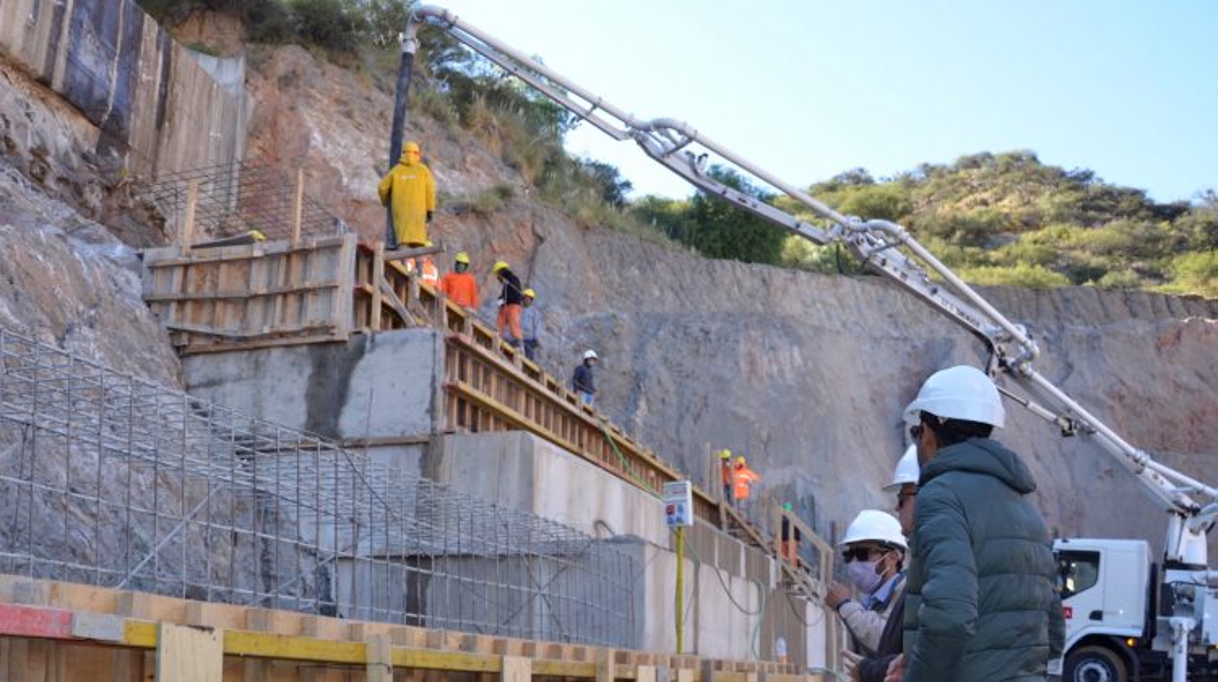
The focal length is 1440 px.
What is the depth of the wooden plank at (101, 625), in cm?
504.3
